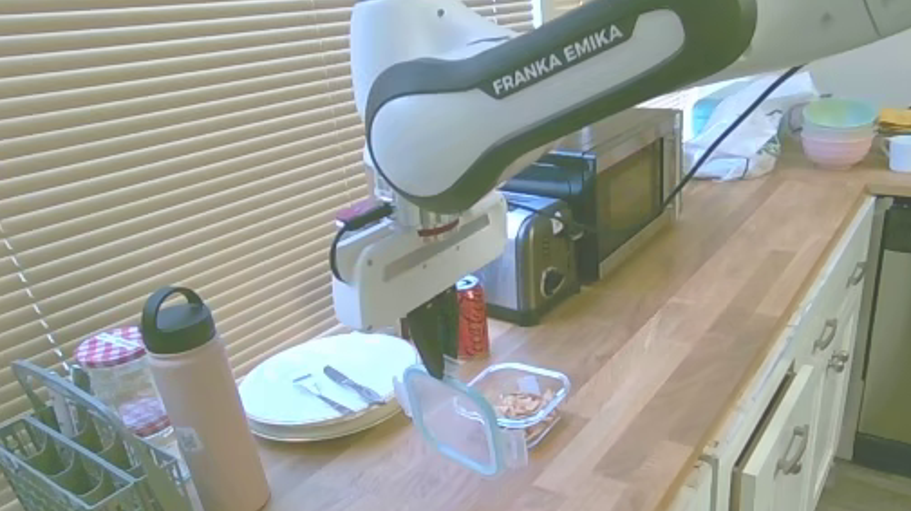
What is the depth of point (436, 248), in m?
0.635
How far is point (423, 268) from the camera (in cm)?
62.4
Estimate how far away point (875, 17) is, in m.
0.387
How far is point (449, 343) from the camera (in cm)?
69.9
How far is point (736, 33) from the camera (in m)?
0.370
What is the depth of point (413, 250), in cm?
61.0
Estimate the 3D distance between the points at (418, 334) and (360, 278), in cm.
12.8
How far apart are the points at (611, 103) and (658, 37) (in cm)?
4.3
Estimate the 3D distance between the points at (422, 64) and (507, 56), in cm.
6.4
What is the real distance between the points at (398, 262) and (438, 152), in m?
0.181
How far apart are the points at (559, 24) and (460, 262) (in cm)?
30.7
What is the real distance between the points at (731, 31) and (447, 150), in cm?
17.6
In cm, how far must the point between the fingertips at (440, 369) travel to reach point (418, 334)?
5.1
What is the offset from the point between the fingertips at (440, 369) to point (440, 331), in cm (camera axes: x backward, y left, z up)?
3.6, -0.6, 3.8
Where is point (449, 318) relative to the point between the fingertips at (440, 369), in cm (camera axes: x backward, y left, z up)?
3.0, -1.3, 5.1
